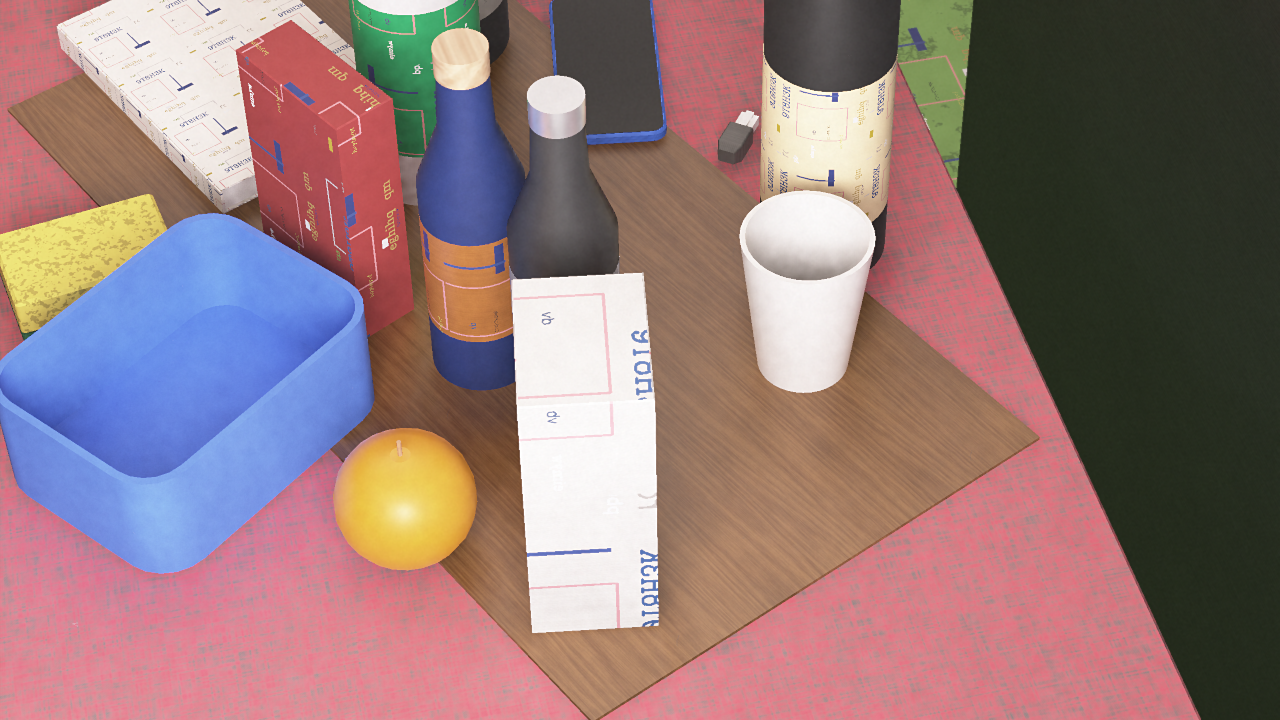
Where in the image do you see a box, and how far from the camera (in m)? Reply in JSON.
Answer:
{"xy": [328, 166], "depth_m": 1.552}

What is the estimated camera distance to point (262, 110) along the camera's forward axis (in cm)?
158.3

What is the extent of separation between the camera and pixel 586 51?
1806 millimetres

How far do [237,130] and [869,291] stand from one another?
40.7 centimetres

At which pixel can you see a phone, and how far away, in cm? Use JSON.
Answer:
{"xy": [611, 66], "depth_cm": 179.5}

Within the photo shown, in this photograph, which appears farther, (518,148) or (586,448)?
(518,148)

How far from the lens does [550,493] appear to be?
1.407 m

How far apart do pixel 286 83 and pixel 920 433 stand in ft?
1.329

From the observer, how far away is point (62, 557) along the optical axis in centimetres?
153.3

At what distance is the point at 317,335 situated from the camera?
1.620 meters

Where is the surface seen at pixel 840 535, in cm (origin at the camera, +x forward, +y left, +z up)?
(153.2, -11.0, -9.6)

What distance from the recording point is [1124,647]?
4.852 feet

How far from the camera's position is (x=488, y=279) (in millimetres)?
1548

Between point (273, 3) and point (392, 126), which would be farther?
point (273, 3)

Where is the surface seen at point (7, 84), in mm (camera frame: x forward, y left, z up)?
(1808, 408, 178)

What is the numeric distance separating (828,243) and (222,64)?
436 millimetres

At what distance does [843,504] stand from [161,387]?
398 millimetres

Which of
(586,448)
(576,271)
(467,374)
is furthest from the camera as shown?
(467,374)

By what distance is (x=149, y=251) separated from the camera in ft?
5.216
